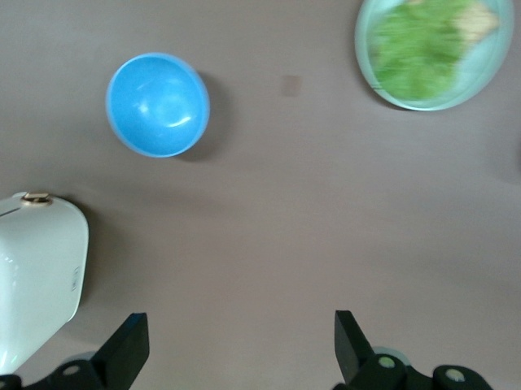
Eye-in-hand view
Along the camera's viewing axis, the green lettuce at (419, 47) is 41.4 centimeters out.
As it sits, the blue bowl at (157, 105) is 5.2 centimeters tall.
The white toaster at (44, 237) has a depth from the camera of 41.5 centimeters.
